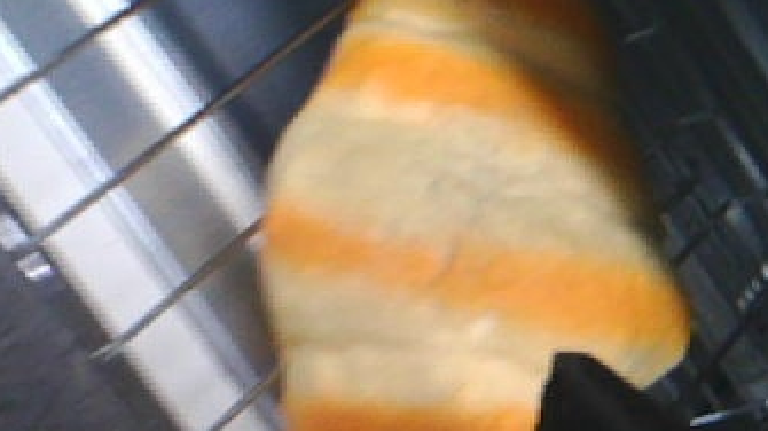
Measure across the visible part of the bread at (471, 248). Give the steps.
Actual size ≈ 6.8 cm
Edges: (265, 288), (649, 214)
Size in pixels = √((649 - 265)² + (288 - 214)²) = 391 px
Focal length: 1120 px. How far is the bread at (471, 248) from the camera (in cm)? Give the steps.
Depth = focal length · actual size / size in pixels = 1120 · 6.8 / 391 = 19.5 cm
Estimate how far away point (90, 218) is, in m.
0.24
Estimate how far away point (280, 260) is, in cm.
19.3
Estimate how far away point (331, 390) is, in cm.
18.8
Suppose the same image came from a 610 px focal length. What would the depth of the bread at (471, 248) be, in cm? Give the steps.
Depth = focal length · actual size / size in pixels = 610 · 6.8 / 391 = 10.6 cm
